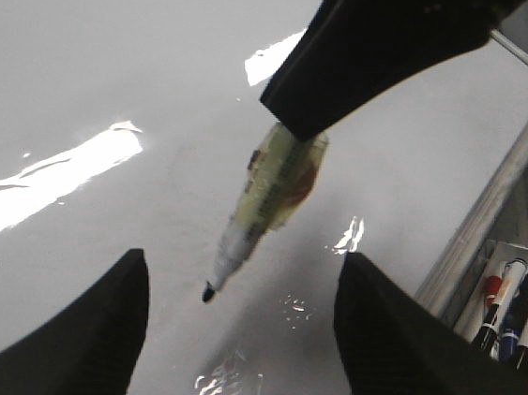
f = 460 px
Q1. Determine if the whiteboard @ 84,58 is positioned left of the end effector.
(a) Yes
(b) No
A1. a

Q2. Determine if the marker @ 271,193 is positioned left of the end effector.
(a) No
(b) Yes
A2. a

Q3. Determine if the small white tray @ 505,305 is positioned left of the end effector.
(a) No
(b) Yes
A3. a

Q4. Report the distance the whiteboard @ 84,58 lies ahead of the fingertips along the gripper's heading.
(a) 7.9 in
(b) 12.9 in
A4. a

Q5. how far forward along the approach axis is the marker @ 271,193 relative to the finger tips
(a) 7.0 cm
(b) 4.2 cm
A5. a

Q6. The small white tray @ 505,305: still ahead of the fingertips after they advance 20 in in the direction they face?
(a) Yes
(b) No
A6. b

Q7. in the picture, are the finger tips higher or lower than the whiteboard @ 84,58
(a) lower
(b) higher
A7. a

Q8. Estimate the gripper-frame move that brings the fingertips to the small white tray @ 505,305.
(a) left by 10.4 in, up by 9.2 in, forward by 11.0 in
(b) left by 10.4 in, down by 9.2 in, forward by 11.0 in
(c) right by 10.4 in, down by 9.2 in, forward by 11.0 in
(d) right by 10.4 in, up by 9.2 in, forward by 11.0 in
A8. c

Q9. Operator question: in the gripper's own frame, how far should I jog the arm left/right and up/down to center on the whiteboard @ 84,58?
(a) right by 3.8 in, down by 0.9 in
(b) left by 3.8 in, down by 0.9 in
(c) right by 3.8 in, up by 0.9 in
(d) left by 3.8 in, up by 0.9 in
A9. d

